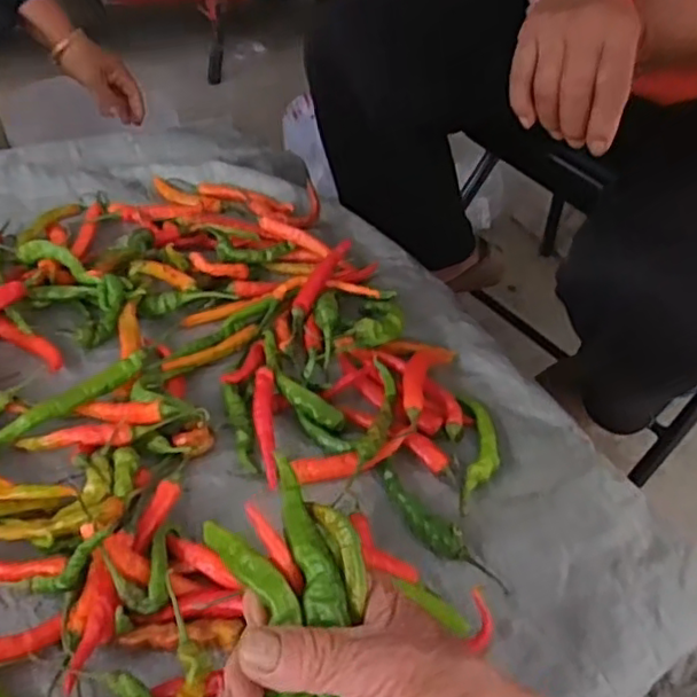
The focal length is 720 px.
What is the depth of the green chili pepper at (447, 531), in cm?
47.0
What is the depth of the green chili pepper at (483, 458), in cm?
52.6
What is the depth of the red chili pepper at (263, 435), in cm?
51.9
